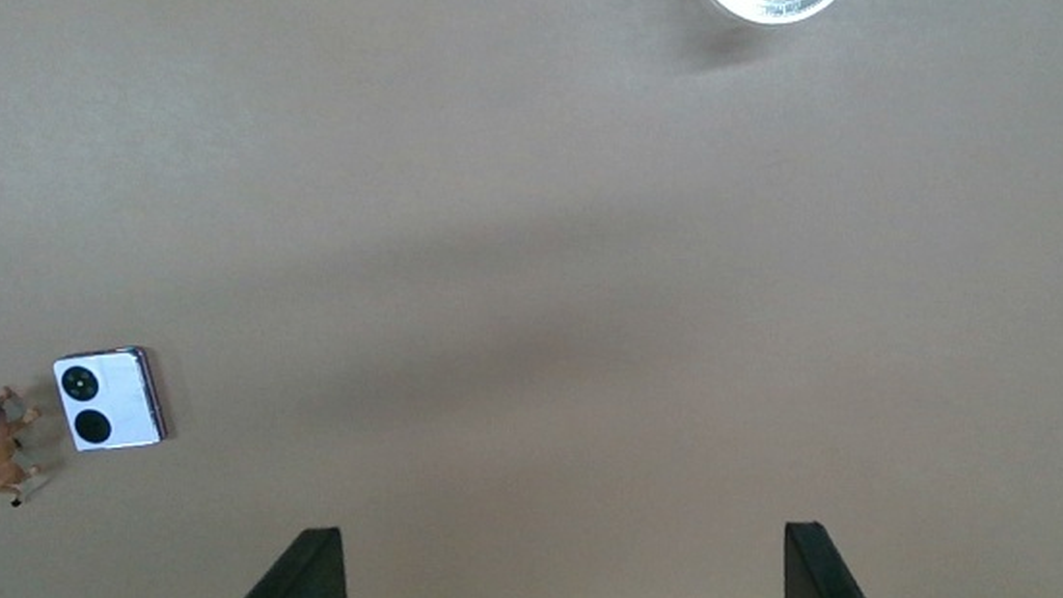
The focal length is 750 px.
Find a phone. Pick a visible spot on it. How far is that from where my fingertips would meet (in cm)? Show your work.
Where the fingertips would meet: at (564, 537), depth: about 16.4 cm
Phone: at (110, 400), depth: about 63.3 cm
Forward = object depth - fingertip depth = 63.3 - 16.4 = 46.9 cm
Right of the fingertips: about -42.0 cm
Down from the fingertips: about 5.6 cm
Total distance = sqrt(forward^2 + right^2 + down^2) = sqrt(46.9^2 + (-42.0)^2 + 5.6^2) = 63.2 cm
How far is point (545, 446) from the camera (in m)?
0.650
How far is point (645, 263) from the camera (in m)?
0.613
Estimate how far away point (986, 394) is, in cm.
62.7
